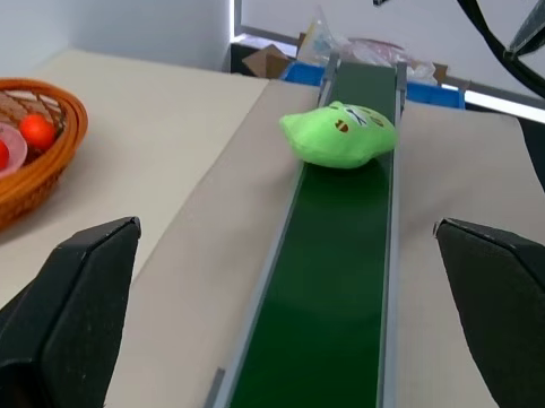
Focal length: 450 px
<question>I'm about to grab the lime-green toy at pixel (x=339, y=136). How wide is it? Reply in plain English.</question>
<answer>Looks like 6.2 centimetres.</answer>
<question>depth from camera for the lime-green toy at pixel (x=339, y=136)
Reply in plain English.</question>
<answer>It's about 37.4 centimetres away.</answer>
